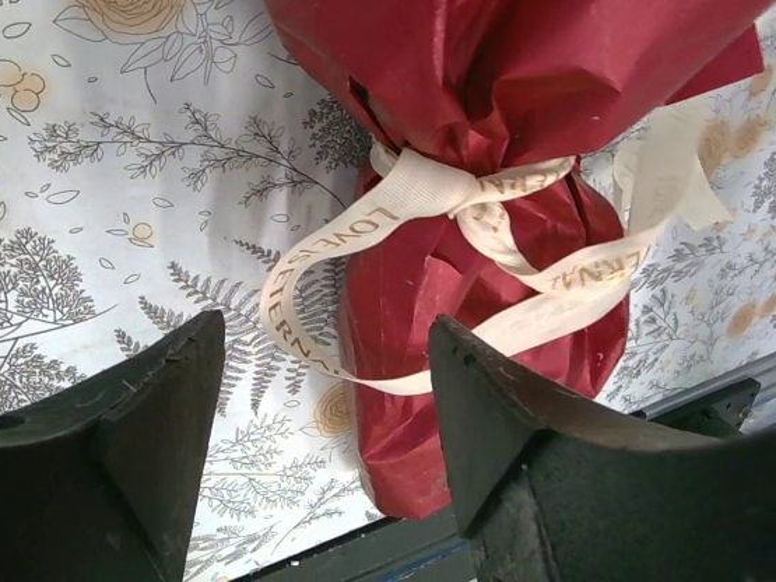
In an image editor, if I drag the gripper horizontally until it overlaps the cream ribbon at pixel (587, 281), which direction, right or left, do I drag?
right
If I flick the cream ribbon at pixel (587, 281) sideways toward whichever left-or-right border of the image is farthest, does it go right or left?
left
